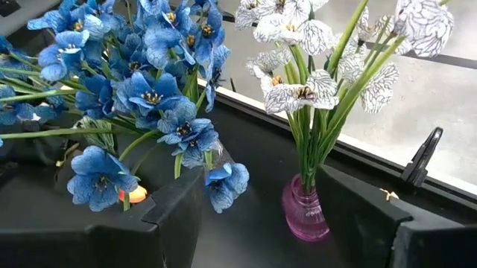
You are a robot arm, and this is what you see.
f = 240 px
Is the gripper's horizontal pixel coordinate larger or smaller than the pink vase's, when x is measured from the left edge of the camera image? Smaller.
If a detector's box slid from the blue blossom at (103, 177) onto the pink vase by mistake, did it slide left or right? Right.
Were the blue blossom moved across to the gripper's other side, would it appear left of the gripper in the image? No.
